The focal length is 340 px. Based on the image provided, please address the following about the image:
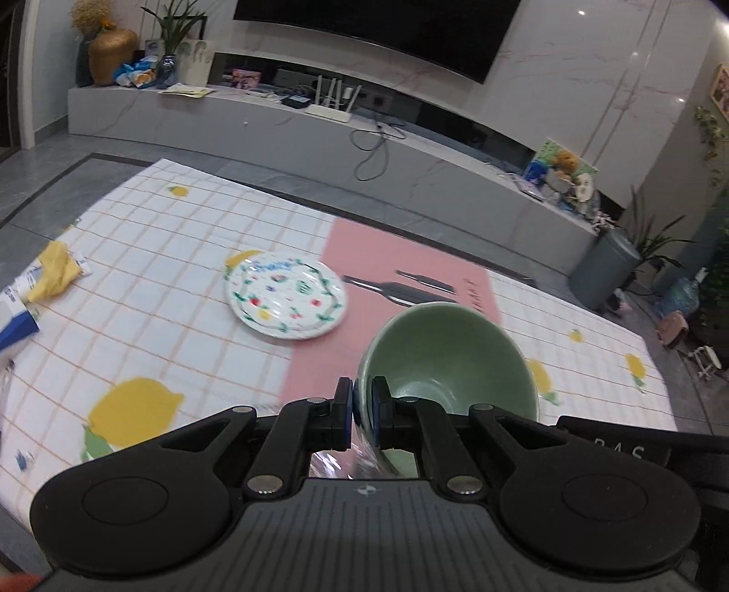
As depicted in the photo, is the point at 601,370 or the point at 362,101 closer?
the point at 601,370

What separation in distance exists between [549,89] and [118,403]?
1.92 m

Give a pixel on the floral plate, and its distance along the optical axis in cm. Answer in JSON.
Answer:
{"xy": [286, 300], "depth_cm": 40.9}

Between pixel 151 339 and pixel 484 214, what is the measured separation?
1.54 meters

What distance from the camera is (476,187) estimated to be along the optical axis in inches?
57.19

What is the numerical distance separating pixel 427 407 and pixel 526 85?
1781mm

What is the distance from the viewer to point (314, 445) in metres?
0.10

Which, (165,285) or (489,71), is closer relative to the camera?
(165,285)

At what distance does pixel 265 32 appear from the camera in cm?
121.2

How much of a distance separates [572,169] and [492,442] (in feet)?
6.18

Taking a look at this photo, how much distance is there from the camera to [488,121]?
1.44 m

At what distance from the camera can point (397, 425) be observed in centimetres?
10.2

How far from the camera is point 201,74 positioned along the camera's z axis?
4.260 ft

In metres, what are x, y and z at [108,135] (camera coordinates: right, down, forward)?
(-1.461, -0.959, 1.336)

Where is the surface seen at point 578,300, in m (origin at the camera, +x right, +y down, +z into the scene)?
(1.133, -0.024, 1.559)

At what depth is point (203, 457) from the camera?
0.07 meters

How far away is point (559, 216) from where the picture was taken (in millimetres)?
1472

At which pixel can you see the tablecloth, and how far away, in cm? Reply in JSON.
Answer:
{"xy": [151, 291], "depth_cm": 35.6}

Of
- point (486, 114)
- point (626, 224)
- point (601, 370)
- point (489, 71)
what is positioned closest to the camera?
point (601, 370)
